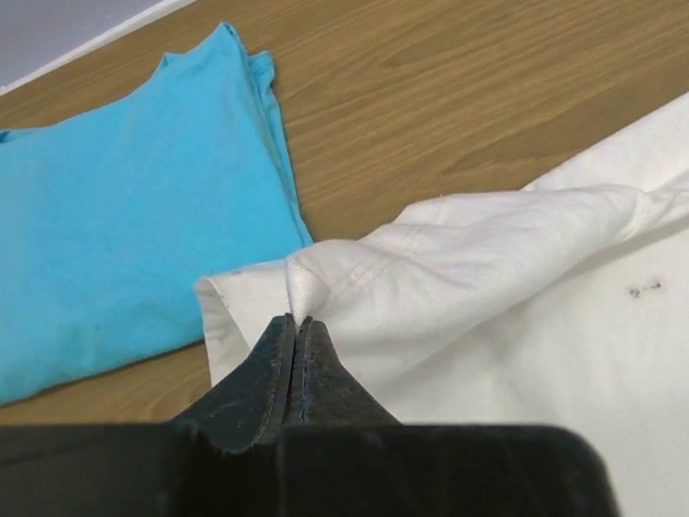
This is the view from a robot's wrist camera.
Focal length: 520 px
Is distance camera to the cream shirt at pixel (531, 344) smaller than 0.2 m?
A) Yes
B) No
B)
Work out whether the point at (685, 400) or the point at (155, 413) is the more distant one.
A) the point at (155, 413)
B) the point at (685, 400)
A)
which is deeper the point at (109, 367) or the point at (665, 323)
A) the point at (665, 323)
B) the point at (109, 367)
B)
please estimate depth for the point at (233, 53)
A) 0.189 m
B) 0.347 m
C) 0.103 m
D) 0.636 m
B)
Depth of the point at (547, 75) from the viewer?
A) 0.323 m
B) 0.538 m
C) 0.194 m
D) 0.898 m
A)
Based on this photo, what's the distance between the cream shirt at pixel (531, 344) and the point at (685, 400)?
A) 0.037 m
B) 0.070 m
B)
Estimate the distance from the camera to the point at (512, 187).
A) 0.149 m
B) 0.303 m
B)
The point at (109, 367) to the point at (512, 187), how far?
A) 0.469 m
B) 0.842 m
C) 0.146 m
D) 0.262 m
D)
